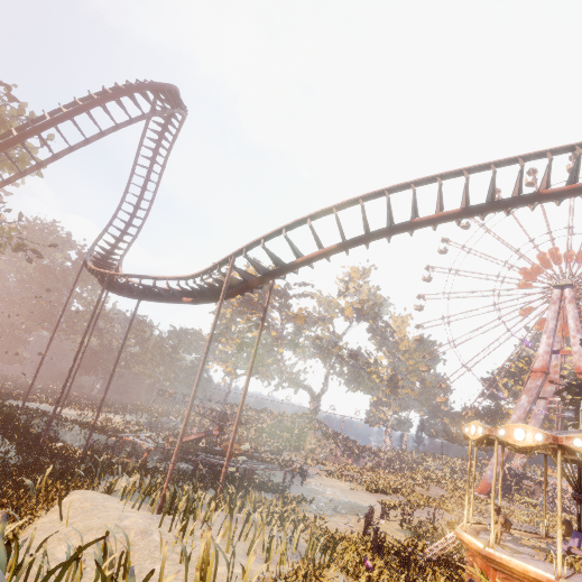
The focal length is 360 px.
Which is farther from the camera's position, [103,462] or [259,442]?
[259,442]

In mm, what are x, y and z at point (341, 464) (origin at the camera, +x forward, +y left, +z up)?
(41472, -6158, -21044)

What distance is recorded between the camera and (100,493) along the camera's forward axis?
38.3ft

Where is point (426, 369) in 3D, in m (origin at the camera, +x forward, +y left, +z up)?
(54.55, -21.53, -12.56)

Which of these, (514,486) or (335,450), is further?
(335,450)

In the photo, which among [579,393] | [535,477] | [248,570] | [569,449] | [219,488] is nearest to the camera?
[248,570]

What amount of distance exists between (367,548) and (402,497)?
16590 mm

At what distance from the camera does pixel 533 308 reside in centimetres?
4822

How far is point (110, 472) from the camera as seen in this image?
1647cm

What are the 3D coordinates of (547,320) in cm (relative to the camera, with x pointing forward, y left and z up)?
(4318, -3259, -381)

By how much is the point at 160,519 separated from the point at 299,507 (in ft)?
29.1

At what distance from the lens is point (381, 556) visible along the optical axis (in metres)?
11.1

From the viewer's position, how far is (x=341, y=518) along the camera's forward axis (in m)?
16.3

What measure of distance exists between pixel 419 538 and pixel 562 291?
42.4 metres

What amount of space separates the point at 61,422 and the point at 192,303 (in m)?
14.6

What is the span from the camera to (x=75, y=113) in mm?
20061

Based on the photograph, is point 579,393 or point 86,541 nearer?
point 86,541

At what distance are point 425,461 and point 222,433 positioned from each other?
55998mm

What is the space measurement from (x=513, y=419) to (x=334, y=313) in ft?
110

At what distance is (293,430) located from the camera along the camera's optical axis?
173 ft

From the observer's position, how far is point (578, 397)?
2842 centimetres

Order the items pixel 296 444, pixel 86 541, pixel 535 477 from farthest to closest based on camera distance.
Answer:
pixel 296 444 → pixel 535 477 → pixel 86 541

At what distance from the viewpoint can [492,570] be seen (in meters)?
9.99
